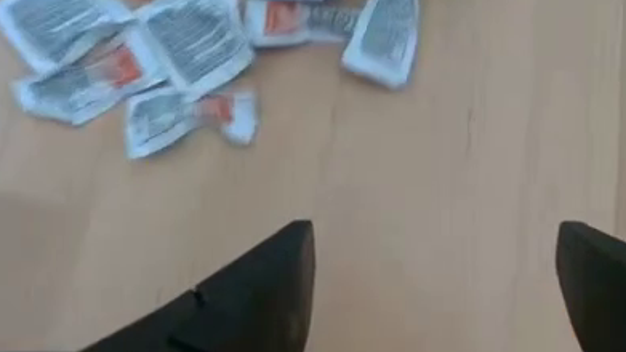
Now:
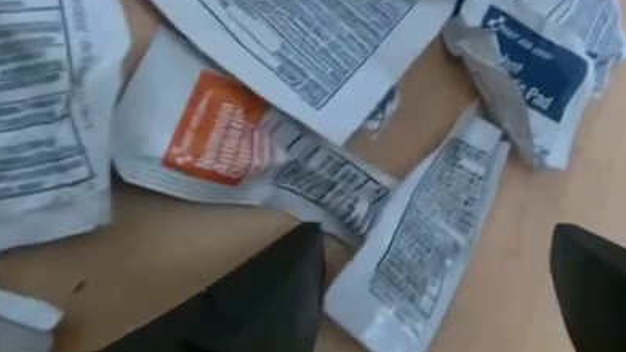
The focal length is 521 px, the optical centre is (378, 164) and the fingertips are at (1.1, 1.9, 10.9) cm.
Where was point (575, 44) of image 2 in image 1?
out of view
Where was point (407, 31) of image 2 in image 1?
out of view
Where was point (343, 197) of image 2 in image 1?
[339, 25]
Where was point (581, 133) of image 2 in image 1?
out of view
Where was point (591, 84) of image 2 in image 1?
out of view
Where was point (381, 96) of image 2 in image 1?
out of view
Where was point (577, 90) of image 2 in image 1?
out of view
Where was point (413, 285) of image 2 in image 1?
[385, 50]
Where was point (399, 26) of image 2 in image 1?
out of view
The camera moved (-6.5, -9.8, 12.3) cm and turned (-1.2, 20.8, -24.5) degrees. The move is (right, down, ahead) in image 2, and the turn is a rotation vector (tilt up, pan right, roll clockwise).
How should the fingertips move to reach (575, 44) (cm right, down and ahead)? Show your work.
In image 1: out of view, so can't triangulate
Depth by eye ≈ 13.5 cm
Right of the camera = (x − centre x) × depth / focal length = (575 − 378) × 13.5 / 521 = 5.1 cm
Down from the camera = (y − centre y) × depth / focal length = (44 − 164) × 13.5 / 521 = -3.1 cm
Offset = (right, down, depth) − fingertips = (5.1, -3.1, 13.5) − (1.1, 1.9, 10.9) = (4.0, -5.0, 2.6) cm
Would closing now pinch that exact spot? no
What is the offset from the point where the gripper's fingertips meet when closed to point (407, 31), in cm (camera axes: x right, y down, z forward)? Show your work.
In image 1: out of view, so can't triangulate
Depth by eye ≈ 10.5 cm
Right of the camera = (x − centre x) × depth / focal length = (407 − 378) × 10.5 / 521 = 0.6 cm
Down from the camera = (y − centre y) × depth / focal length = (31 − 164) × 10.5 / 521 = -2.7 cm
Offset = (right, down, depth) − fingertips = (0.6, -2.7, 10.5) − (1.1, 1.9, 10.9) = (-0.5, -4.6, -0.4) cm
Would closing now pinch that exact spot? no
